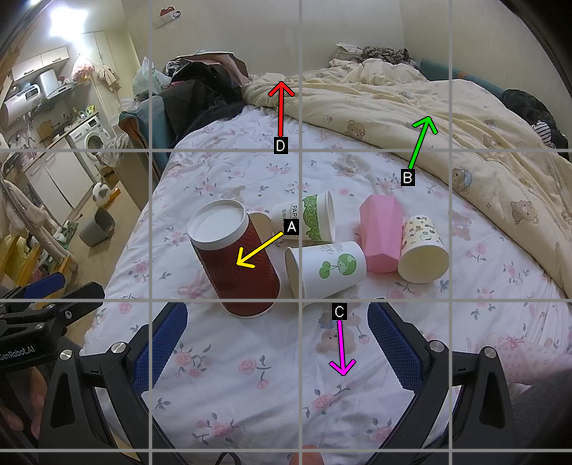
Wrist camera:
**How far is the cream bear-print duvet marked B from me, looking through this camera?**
42 cm

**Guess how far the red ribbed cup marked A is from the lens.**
20 cm

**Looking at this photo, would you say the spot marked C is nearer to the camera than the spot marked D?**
yep

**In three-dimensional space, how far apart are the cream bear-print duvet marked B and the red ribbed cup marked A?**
61 cm

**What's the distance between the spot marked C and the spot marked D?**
98 cm

